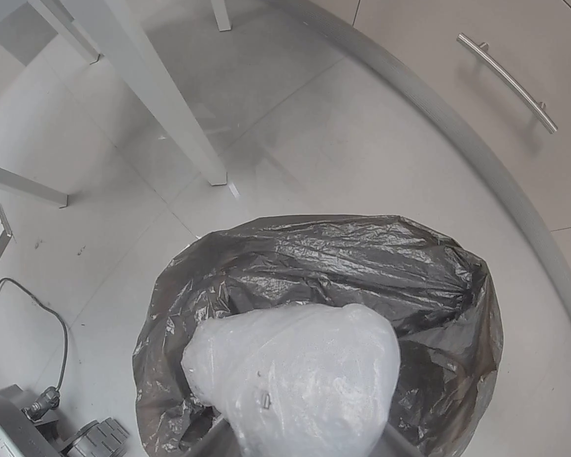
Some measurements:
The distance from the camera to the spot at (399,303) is 12 centimeters.
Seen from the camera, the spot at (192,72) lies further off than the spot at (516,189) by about 14 centimeters.
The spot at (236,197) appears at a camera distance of 42 centimeters.
